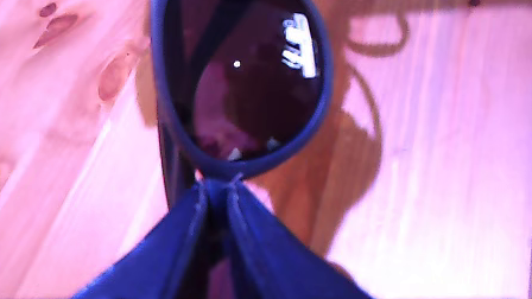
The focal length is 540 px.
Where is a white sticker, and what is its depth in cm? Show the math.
Location: (301, 44)
Edge pixels: (293, 16), (299, 69)
Size in pixels = sqrt((299 - 293)**2 + (69 - 16)**2) = 53 px
Real size ~ 1.5 cm
Distance from the camera = focal length * real size / size in pixels = 540 * 1.5 / 53 = 15.3 cm
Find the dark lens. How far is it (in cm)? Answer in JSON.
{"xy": [239, 63], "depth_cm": 13.8}
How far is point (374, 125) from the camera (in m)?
0.271
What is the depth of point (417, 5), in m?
0.307
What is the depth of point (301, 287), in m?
0.082
